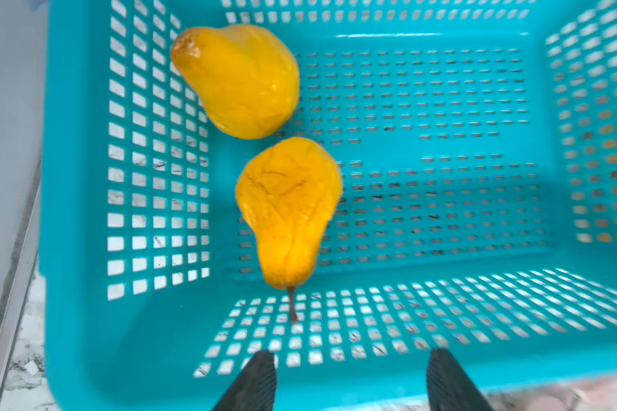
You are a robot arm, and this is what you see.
Which is the far one, the teal basket at (69,201) or the stemmed pear at (290,201)? the stemmed pear
The stemless pear at (240,83) width? No need to be exact. Spell it out. sixty-seven millimetres
Find the depth of the stemless pear at (240,83). No need to be exact. Spell it out. one hundred seventy-seven millimetres
